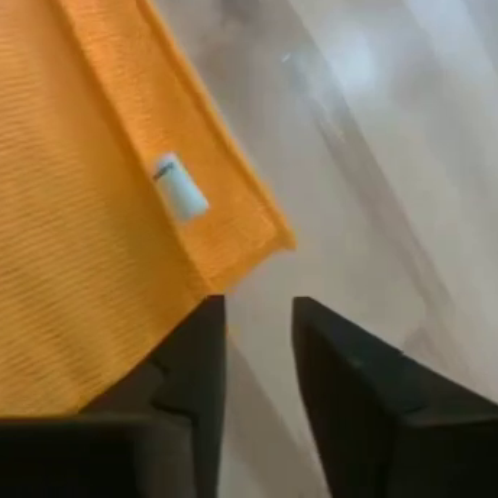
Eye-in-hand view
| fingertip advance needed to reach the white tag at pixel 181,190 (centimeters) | 3.6 |
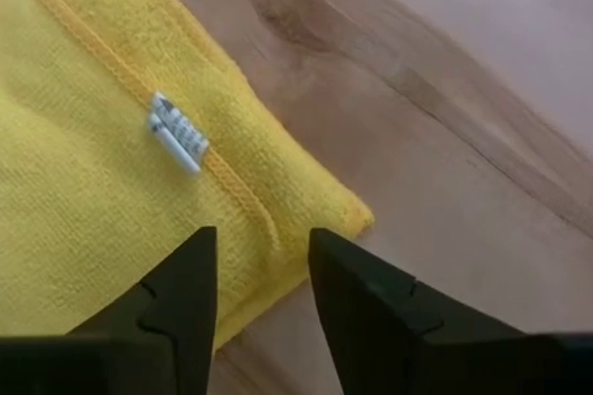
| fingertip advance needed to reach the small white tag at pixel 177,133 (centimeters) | 1.7 |
